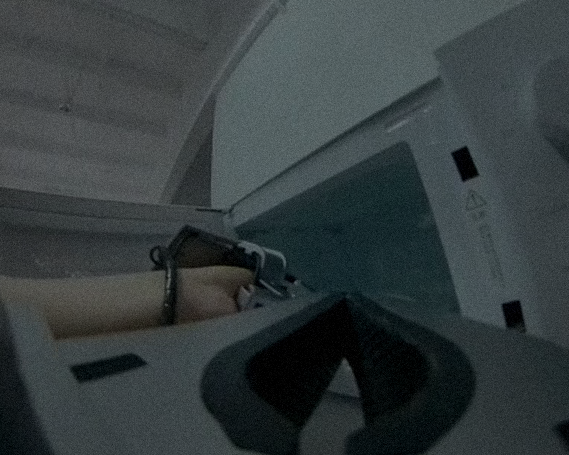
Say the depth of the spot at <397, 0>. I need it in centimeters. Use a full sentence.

Along the camera's viewing axis, the spot at <397, 0> is 42.9 cm out.

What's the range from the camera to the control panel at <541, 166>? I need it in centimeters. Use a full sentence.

The distance from the camera to the control panel at <541, 166> is 5.9 cm.

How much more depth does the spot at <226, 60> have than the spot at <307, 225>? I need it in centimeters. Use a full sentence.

Along the depth axis, the spot at <226, 60> lies beyond the spot at <307, 225> by 112.3 cm.

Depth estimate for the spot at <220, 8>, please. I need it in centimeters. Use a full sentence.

The distance from the camera to the spot at <220, 8> is 187.8 cm.

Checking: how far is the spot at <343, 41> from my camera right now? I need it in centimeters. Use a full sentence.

Looking through the camera, the spot at <343, 41> is about 62.8 cm away.

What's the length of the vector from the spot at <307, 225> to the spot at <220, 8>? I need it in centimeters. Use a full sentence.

The distance of the spot at <307, 225> from the spot at <220, 8> is about 293.3 cm.

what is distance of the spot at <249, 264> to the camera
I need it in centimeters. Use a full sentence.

From where the picture was taken, the spot at <249, 264> is about 24.3 cm away.

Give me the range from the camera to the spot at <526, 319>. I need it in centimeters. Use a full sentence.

The estimated depth of the spot at <526, 319> from the camera is 8.3 cm.

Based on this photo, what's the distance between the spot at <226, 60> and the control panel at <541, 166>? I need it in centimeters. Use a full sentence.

The distance from the spot at <226, 60> to the control panel at <541, 166> is 206.5 cm.

